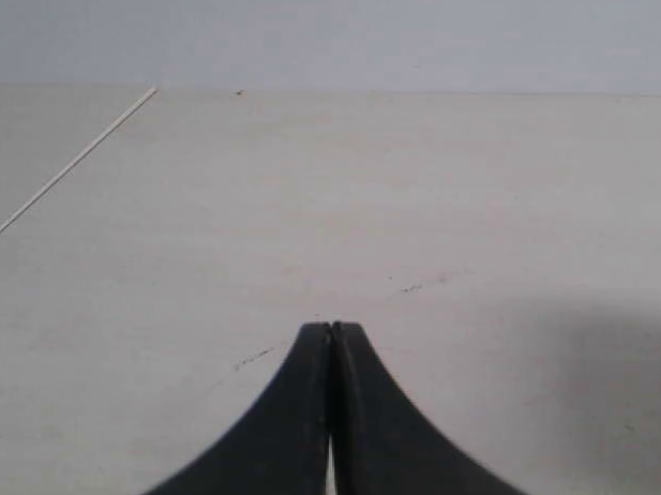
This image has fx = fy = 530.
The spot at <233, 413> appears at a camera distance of 30.5 centimetres.
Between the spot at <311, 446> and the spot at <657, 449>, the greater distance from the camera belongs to the spot at <657, 449>.
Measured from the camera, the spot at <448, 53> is 60.5 centimetres away.
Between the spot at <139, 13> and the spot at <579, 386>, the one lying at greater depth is the spot at <139, 13>.
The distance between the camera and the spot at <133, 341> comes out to 35.1 centimetres.
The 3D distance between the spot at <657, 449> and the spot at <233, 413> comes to 22.3 centimetres.
